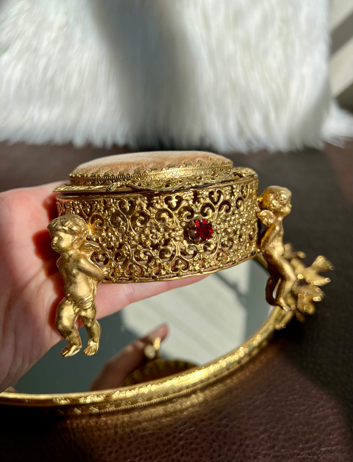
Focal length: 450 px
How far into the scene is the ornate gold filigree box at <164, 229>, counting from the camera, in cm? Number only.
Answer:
20.9
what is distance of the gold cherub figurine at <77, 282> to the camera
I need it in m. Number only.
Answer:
0.208
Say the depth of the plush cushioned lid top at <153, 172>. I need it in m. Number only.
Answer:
0.211
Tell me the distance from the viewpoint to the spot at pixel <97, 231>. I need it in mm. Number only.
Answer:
213
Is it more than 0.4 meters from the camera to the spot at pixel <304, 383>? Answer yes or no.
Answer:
No
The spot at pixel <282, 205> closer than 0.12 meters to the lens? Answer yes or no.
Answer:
No
